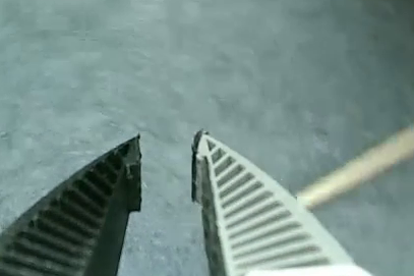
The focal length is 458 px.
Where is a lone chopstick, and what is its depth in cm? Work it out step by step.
Position in the image: (401, 144)
Edge pixels: (393, 136), (406, 159)
Size in the image = sqrt((406 - 393)^2 + (159 - 136)^2) = 26 px
Physical size: about 1.2 cm
Depth = focal length * physical size / size in the image = 458 * 1.2 / 26 = 21.1 cm
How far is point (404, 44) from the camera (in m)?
0.207
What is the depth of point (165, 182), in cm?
24.0
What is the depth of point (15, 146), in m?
0.262
